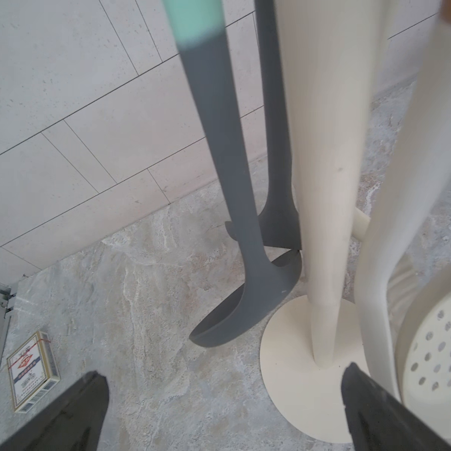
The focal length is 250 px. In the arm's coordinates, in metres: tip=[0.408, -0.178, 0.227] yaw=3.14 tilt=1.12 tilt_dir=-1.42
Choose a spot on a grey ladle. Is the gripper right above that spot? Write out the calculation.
Grey ladle: pixel (197, 25)
Spot straight below the gripper: (287, 411)
Gap right in the image ≈ 0.019 m, after correcting for the viewing angle (in raw pixels, the point is left of the landing spot)
Gap up in the image ≈ 0.056 m
Image right, in the arm's axes = (cos(yaw), sin(yaw)) = (cos(3.14), sin(3.14)) = (-1.000, 0.002)
Image up, in the arm's axes = (-sin(yaw), cos(yaw)) = (-0.002, -1.000)
Move = gap right × image right + gap up × image up = 0.019 × (-1.000, 0.002) + 0.056 × (-0.002, -1.000) = (-0.019, -0.056) m
Target = tip + move = (0.408, -0.178) + (-0.019, -0.056) = (0.389, -0.234) m
Distance to move = √((-0.019)² + (-0.056)²) = 0.059 m
Lined up (within 0.02 m)? 0.059 ≥ 0.02, so no
